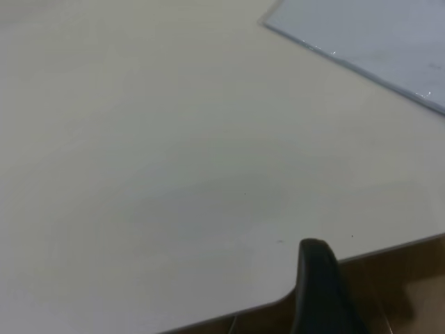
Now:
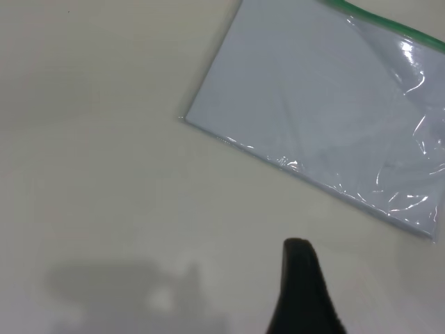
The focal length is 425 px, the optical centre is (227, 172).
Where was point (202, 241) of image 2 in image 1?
[265, 106]
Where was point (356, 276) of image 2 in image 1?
[400, 135]
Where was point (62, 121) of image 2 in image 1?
[170, 33]
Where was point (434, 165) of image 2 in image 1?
out of view
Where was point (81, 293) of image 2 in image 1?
[174, 134]
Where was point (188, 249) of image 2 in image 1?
[254, 111]
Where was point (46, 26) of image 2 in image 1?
out of view
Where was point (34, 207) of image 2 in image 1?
[148, 82]
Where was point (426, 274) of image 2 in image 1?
out of view
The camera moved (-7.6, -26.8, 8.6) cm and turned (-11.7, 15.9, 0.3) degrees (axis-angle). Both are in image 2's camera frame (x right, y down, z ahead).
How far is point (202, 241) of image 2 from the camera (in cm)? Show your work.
Same point in image 1: (265, 106)
Lens distortion: small
Corrected for the turn = (265, 106) rotated by (11.7, -15.9, -0.3) degrees = (144, 11)
Disparity in y = 11 - 241 = -230 px
Pixels from centre = 11 - 172 = -161 px
Depth = (focal length * move down - pixels from centre * move ahead) / disparity = (425 * (-26.8) - (-161) * 8.6) / (-230) = (-11390 - (-1384.6)) / (-230) = -10005.4 / (-230) = 43.5 cm
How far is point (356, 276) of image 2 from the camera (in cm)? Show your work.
Same point in image 1: (400, 135)
Lens distortion: small
Corrected for the turn = (400, 135) rotated by (11.7, -15.9, -0.3) degrees = (277, 49)
Disparity in y = 49 - 276 = -227 px
Pixels from centre = 49 - 172 = -123 px
Depth = (focal length * move down - pixels from centre * move ahead) / disparity = (425 * (-26.8) - (-123) * 8.6) / (-227) = (-11390 - (-1057.8)) / (-227) = -10332.2 / (-227) = 45.5 cm
